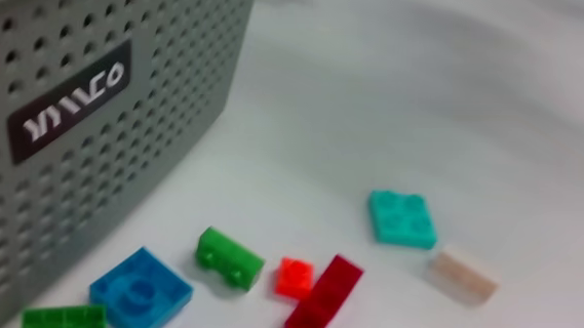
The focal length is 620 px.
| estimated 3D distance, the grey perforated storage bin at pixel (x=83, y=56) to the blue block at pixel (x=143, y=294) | 0.117 m |
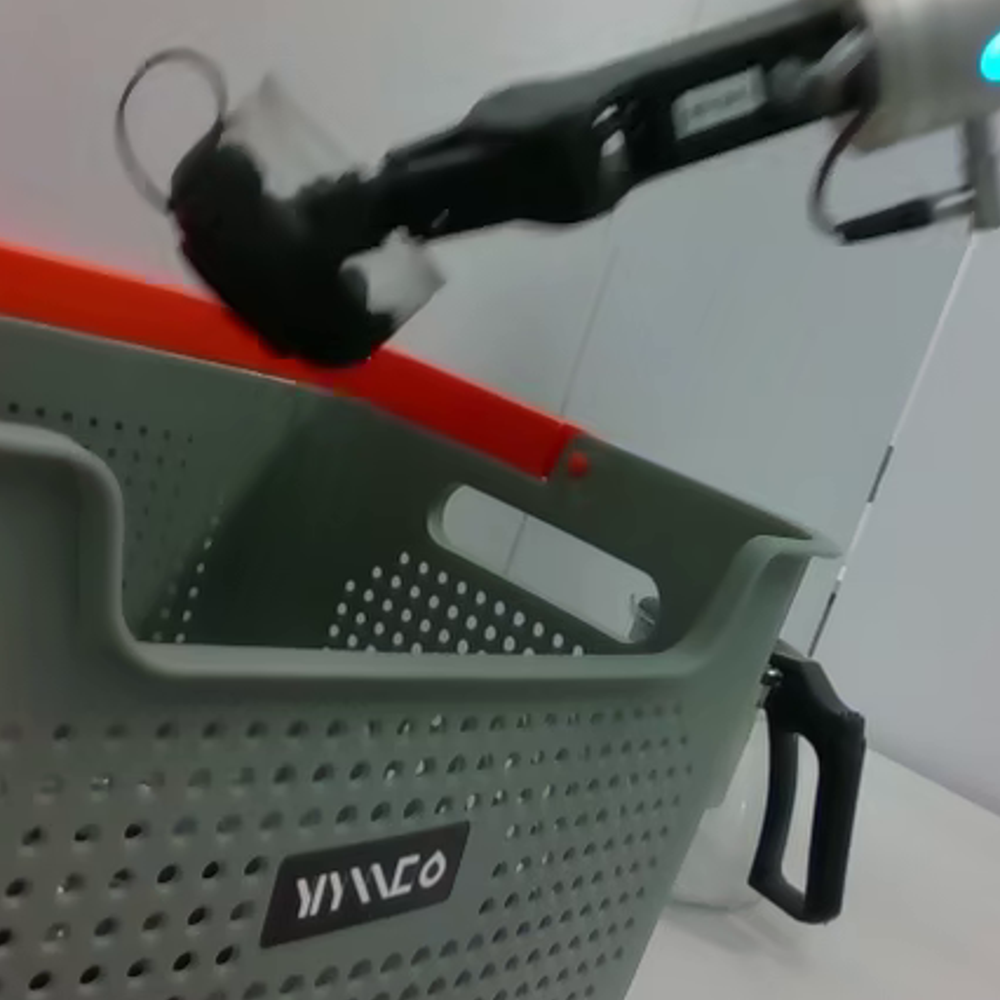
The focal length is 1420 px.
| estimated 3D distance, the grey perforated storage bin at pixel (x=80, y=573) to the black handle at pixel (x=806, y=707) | 0.424 m |
